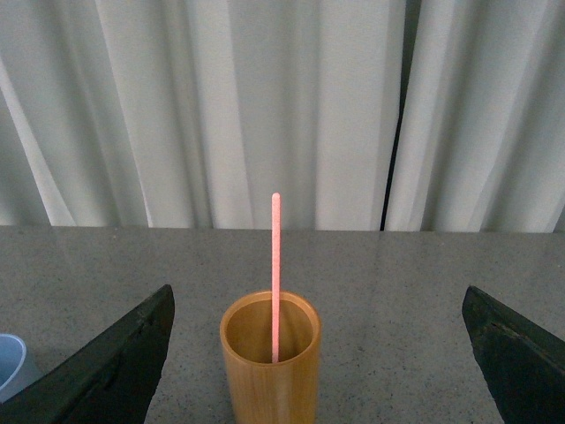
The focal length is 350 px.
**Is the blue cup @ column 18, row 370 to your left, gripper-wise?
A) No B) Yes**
B) Yes

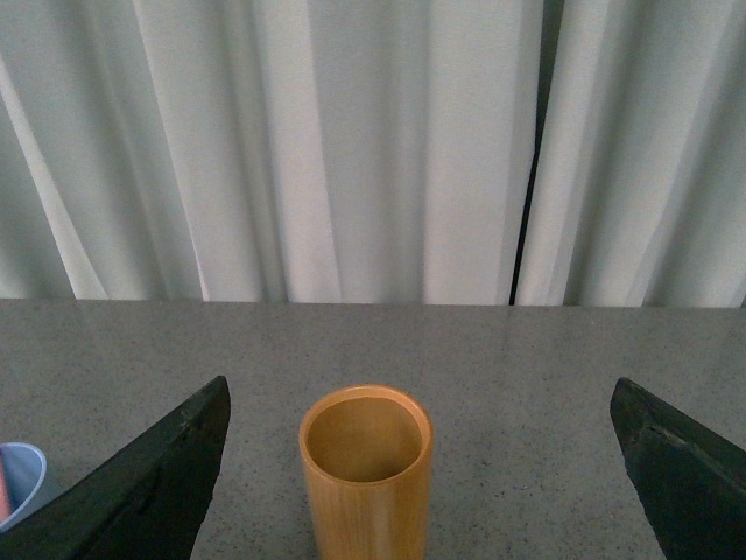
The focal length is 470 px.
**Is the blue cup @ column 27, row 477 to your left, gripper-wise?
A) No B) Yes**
B) Yes

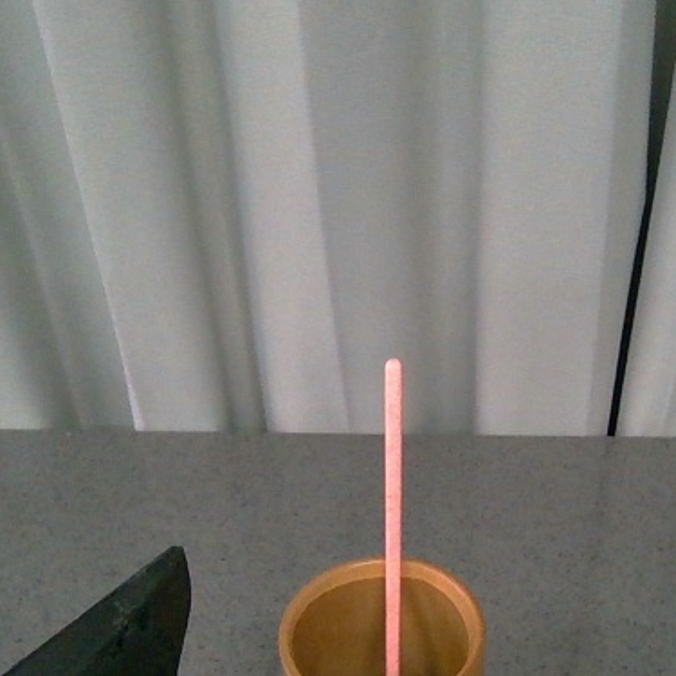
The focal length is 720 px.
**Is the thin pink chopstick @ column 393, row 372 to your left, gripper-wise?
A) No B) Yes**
B) Yes

